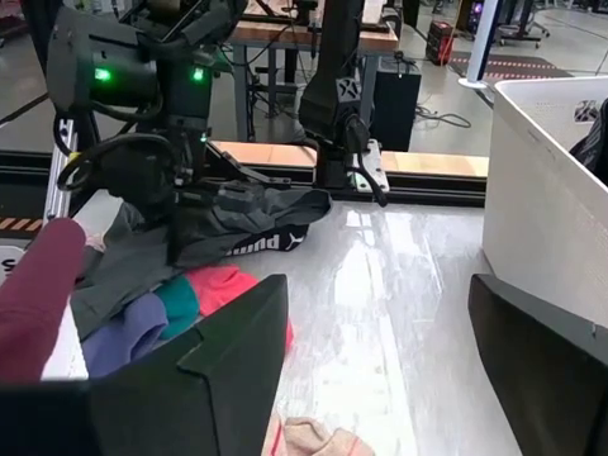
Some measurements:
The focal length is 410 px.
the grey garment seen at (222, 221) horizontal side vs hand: left
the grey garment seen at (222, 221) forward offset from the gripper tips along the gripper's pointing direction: 33.4 centimeters
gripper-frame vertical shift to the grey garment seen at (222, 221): 10.0 centimeters down
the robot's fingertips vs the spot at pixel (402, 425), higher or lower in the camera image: higher
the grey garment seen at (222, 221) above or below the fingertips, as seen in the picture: above
